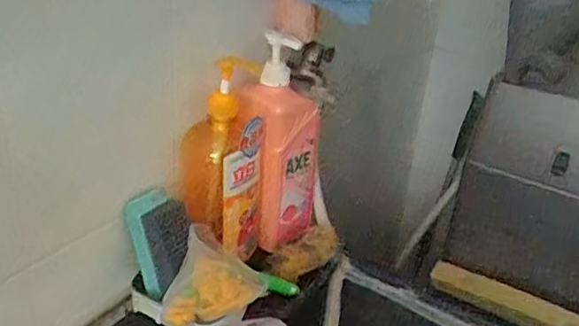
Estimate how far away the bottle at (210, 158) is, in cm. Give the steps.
Endpoints: (233, 55), (193, 221)
True span ≈ 19.7 cm
Span in pixels = √((233 − 193)² + (221 − 55)²) = 171 px
Focal length ≈ 610 px
Distance = focal length × true span ÷ span in pixels = 610 × 19.7 ÷ 171 = 70.3 cm
